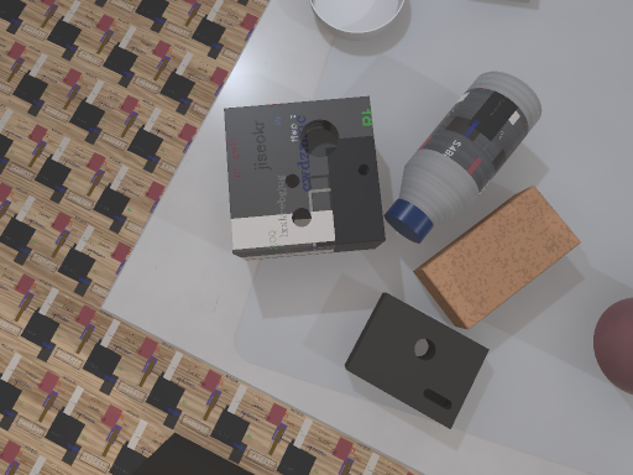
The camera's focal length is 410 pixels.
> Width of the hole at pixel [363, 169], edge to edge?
Approx. 0.3 in
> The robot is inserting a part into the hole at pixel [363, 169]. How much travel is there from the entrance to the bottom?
Approx. 0.5 in
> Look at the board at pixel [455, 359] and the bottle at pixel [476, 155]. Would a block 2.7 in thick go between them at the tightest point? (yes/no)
No
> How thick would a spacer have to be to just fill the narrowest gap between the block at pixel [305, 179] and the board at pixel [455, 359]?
Approx. 1.2 in
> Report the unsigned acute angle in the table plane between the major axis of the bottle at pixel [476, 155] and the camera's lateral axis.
Approx. 50 degrees
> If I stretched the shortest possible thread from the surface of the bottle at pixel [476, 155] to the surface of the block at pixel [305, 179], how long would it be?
Approx. 0.2 in
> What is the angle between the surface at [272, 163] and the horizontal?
Approx. 0 degrees
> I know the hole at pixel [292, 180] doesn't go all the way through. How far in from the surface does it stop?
Approx. 0.6 in
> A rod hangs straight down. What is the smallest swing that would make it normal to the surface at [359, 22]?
Approx. 0 degrees
